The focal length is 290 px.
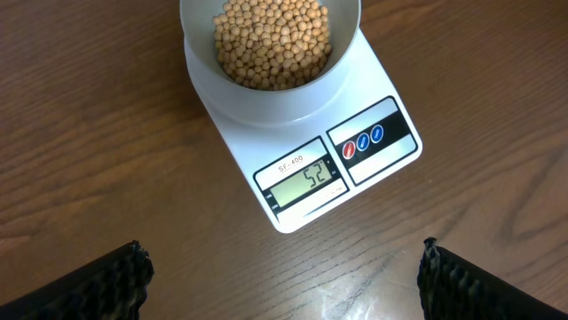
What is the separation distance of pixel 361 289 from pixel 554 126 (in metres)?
0.24

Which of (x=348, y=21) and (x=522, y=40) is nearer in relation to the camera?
(x=348, y=21)

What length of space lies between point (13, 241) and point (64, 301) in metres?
0.28

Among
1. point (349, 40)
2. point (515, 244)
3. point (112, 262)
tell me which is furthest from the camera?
point (515, 244)

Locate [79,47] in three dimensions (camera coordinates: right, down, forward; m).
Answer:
(-0.193, -0.106, 0.267)

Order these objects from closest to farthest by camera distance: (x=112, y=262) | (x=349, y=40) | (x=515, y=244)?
(x=112, y=262)
(x=349, y=40)
(x=515, y=244)

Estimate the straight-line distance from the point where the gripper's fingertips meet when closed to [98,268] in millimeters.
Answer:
53

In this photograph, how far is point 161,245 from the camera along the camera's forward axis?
0.26 metres

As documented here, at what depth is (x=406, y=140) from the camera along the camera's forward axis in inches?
10.07

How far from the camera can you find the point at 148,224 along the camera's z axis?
0.26 metres

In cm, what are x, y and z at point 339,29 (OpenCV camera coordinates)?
(4.0, -9.9, 21.6)

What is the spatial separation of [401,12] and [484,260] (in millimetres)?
249

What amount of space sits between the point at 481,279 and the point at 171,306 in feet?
0.86

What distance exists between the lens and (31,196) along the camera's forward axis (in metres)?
0.26

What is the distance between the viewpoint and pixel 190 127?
0.27 metres

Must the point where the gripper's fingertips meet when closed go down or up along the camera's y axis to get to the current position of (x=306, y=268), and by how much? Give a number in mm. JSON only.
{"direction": "down", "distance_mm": 64}

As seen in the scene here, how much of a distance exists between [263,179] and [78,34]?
22.2 centimetres

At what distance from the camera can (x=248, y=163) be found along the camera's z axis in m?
0.24

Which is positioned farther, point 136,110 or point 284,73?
point 136,110

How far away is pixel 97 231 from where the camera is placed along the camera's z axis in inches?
10.20

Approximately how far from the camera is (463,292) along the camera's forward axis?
2.99 inches

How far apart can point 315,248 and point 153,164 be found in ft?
0.55

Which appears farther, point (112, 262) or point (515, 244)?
point (515, 244)

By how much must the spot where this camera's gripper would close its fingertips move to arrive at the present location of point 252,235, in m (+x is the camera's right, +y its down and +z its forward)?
(-0.030, 0.034, 0.169)

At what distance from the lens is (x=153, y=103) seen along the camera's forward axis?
0.875 ft

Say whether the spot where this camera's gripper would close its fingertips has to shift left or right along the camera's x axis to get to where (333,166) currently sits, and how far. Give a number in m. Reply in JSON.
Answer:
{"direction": "right", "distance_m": 0.042}

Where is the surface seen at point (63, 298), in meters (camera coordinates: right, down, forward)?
(-0.049, 0.030, 0.063)
